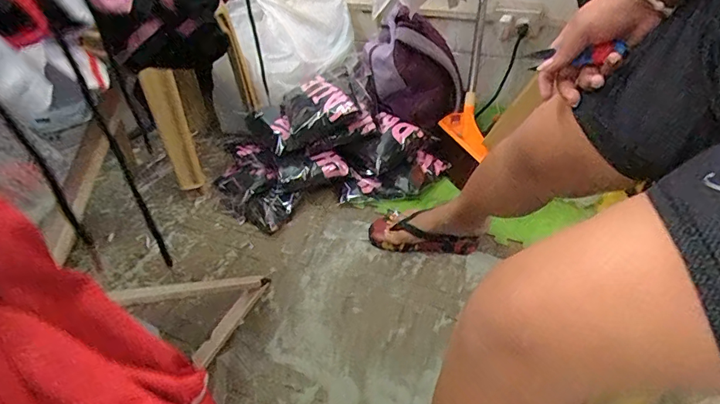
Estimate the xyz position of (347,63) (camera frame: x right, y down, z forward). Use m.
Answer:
(-0.038, -0.419, 1.387)

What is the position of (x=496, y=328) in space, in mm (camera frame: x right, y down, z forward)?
(101, 94, 340)

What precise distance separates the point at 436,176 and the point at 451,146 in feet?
0.334

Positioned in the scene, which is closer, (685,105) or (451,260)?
(685,105)

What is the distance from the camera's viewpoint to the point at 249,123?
1.221 meters

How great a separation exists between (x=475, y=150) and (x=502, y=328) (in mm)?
859

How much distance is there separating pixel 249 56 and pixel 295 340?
0.786 metres

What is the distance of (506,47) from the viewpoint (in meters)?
1.312

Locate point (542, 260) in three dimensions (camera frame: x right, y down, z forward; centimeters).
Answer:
(13.9, 4.5, 35.1)

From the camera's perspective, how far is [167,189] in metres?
1.250

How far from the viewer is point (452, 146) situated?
1242mm

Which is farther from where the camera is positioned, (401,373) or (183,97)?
(183,97)

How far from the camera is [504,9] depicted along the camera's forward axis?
126.0 centimetres

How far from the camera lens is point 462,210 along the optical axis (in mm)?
910

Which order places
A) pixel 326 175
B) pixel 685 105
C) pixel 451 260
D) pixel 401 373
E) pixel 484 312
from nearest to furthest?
pixel 484 312 → pixel 685 105 → pixel 401 373 → pixel 451 260 → pixel 326 175

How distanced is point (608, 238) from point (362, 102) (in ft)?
2.975

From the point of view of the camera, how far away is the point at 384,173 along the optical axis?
1141mm

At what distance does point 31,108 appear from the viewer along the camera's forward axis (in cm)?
23.7

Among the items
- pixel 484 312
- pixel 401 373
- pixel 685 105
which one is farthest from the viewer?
pixel 401 373

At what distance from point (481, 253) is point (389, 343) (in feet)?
1.003

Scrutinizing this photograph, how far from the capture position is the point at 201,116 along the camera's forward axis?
4.818 ft

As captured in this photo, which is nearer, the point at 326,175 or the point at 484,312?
the point at 484,312

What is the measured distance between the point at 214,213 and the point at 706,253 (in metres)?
1.056
